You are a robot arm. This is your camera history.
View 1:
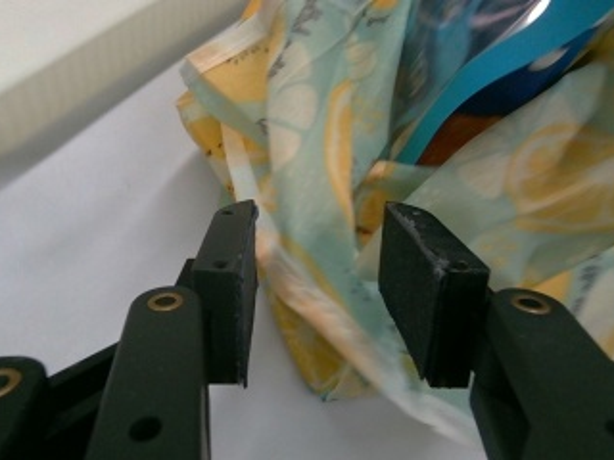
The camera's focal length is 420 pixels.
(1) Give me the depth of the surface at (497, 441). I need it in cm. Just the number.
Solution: 6.7
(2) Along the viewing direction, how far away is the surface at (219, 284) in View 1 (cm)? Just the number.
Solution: 7.6
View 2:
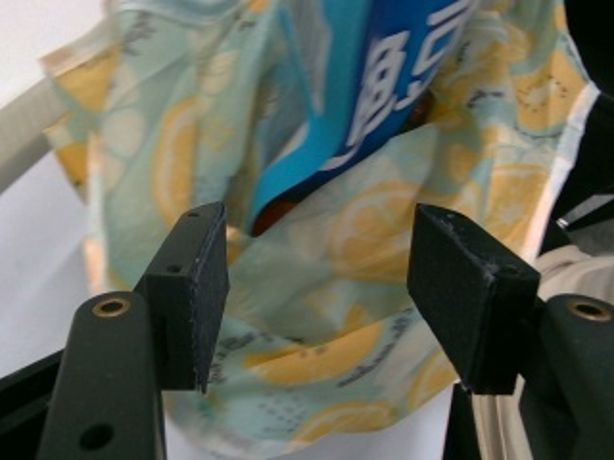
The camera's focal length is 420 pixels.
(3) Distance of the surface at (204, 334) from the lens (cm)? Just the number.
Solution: 8.2
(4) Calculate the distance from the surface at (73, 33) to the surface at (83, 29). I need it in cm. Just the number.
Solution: 0.8
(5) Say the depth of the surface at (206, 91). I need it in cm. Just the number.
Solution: 13.8
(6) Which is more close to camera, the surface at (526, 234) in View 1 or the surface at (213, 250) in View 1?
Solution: surface at (213, 250) in View 1
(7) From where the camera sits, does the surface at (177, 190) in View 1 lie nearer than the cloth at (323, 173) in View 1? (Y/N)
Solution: N.
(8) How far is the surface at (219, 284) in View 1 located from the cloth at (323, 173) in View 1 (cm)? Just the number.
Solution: 6.8
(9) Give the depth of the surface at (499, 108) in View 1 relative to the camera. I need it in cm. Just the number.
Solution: 13.4
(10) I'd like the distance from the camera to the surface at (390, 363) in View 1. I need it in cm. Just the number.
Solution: 11.4
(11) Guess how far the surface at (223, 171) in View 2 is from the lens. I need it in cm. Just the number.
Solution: 13.5
